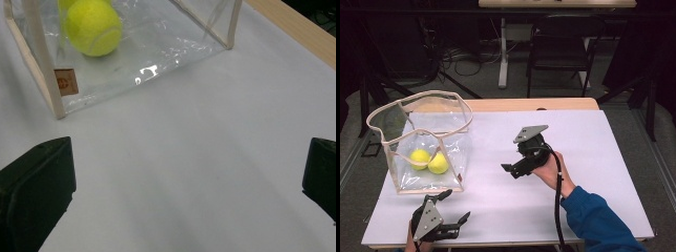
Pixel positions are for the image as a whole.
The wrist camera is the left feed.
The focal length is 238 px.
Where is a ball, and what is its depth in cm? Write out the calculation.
Location: (93, 27)
Endpoints: (66, 28), (121, 28)
Span in pixels = 121 − 66 = 55 px
Real span ≈ 6.2 cm
Depth = focal length × real span / span in pixels = 238 × 6.2 / 55 = 26.8 cm
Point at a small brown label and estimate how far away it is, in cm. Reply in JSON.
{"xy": [65, 82], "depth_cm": 23.2}
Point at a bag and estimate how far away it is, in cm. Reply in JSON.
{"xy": [155, 49], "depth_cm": 32.5}
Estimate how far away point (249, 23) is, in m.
0.370
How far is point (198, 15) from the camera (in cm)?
36.8
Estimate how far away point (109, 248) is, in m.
0.195
